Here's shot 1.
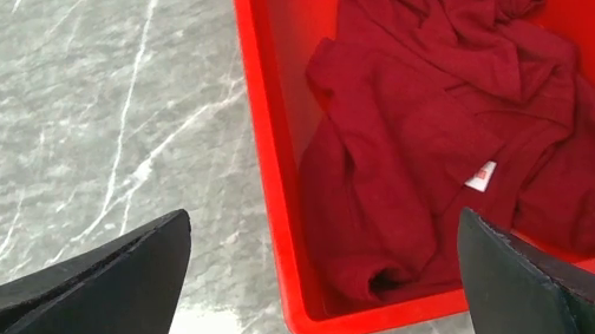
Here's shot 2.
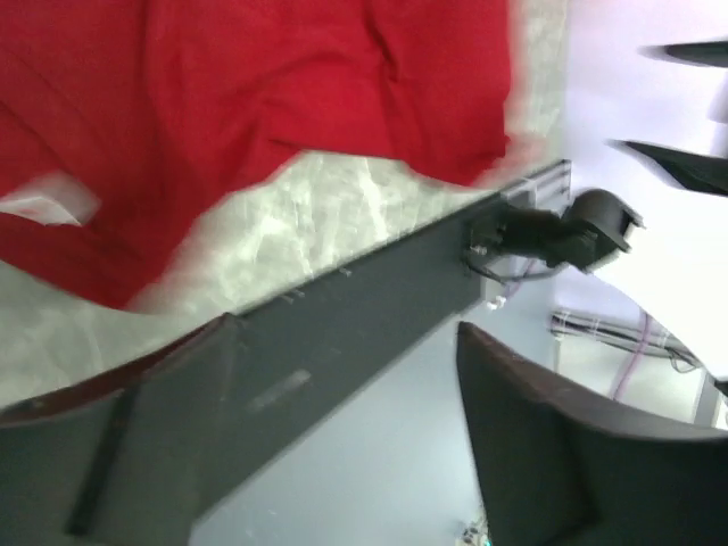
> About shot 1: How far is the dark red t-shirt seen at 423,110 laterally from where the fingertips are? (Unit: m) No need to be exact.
right: 0.08 m
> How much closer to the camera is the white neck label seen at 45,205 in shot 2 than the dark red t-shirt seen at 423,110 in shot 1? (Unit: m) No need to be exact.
0.19 m
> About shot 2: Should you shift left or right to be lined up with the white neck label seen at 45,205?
left
